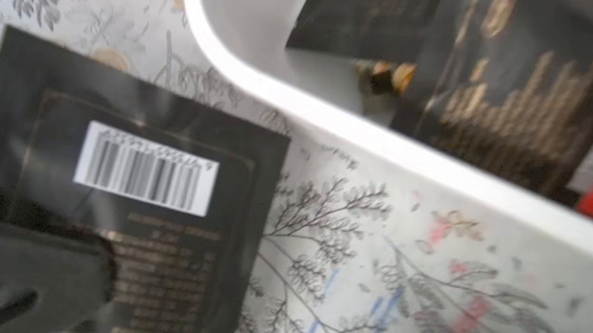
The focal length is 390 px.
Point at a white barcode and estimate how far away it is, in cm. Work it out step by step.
Pixel: (126, 164)
Endpoints: (138, 200), (155, 142)
Apparent size = sqrt((155 - 138)^2 + (200 - 142)^2) = 60 px
Real size ≈ 1.6 cm
Distance from the camera = focal length * real size / apparent size = 390 * 1.6 / 60 = 10.4 cm
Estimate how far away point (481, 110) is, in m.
0.122
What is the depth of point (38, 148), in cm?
9.9
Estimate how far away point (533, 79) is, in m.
0.114
